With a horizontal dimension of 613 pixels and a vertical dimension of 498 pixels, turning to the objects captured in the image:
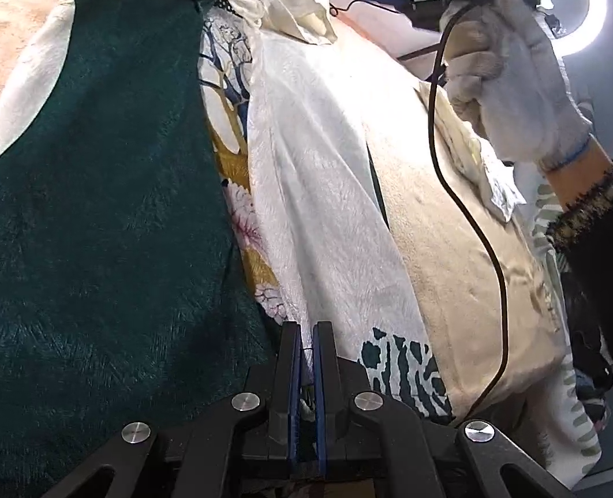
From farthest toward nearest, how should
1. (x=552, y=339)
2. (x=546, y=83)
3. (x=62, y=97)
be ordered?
(x=552, y=339) > (x=546, y=83) > (x=62, y=97)

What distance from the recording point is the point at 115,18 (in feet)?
0.498

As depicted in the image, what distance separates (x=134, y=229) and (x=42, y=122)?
0.063m

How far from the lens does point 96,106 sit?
0.417 ft

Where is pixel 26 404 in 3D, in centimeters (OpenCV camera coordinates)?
(-7.8, 4.3, 6.8)

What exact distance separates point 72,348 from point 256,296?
0.251 feet

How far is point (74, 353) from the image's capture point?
0.085m

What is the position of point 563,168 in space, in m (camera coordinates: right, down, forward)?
(0.194, -0.060, 0.211)

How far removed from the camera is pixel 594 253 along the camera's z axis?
0.197 meters

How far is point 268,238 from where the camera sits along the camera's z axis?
160mm

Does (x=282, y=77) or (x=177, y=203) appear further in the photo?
(x=282, y=77)

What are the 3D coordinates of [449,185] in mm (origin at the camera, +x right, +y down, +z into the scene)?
(179, -79, 415)

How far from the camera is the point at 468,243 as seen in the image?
36.8 cm

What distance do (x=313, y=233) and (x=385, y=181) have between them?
0.127 metres

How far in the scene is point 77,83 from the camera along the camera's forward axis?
12.3 cm

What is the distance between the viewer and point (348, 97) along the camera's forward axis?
307mm

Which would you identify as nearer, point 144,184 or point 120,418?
point 120,418

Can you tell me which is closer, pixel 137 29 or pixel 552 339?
pixel 137 29

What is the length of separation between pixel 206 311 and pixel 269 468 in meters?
0.069

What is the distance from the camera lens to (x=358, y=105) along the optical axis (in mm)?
320

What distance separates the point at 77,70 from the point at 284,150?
4.86 inches

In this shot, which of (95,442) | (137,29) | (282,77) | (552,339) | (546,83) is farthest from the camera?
(552,339)

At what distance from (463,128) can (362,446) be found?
517mm
